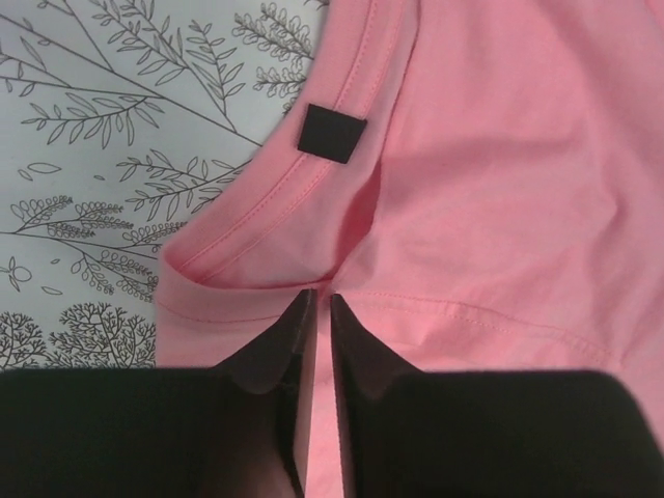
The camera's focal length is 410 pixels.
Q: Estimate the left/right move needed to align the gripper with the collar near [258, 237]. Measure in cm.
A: Roughly 2.3 cm left.
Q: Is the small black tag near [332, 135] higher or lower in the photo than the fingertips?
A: The small black tag near [332, 135] is higher in the photo.
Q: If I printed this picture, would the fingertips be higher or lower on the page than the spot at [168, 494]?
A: In the picture, the fingertips appear higher than the spot at [168, 494].
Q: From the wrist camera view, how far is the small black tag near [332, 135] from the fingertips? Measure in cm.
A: Approximately 5.9 cm.
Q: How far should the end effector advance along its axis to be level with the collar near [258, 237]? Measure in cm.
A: 1.8 cm.
